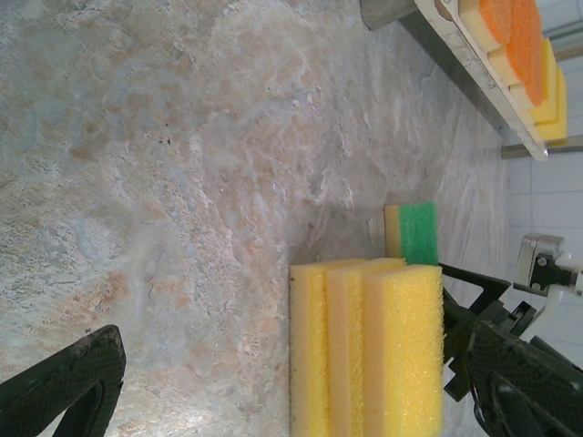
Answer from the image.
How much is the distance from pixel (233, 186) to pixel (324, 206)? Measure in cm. Straight line: 8.2 cm.
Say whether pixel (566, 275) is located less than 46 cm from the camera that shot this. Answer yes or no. Yes.
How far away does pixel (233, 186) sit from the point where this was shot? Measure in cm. 20.0 cm from the camera.
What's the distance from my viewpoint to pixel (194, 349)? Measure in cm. That's 18.0 cm.
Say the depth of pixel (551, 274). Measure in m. About 0.243 m from the camera.
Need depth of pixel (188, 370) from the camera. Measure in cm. The depth is 17.8 cm.
